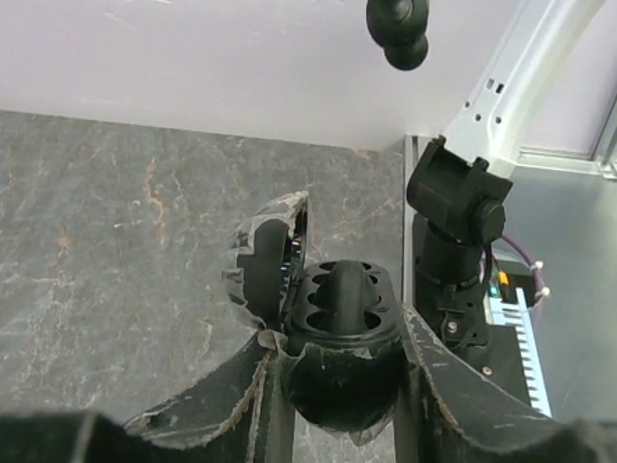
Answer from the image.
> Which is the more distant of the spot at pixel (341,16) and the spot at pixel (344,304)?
The more distant is the spot at pixel (341,16).
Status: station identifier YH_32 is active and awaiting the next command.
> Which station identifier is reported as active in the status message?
YH_32
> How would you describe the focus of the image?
The middle of the image is reasonably clear, while the gripper parts along the bottom edge are blurred.
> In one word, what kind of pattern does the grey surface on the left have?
Marbled
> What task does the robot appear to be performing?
The gripper appears to be holding a black object with an open, lid-like part above the surface.
